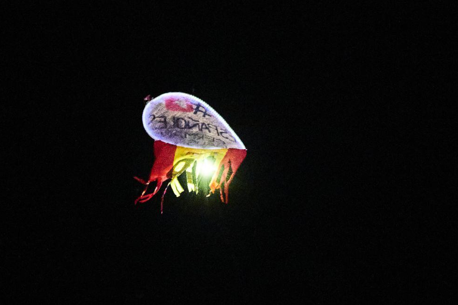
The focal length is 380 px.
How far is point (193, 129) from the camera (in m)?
2.92
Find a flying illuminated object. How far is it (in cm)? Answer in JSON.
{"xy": [189, 146], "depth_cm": 290.6}
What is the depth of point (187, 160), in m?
3.06
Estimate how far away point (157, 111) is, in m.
2.95
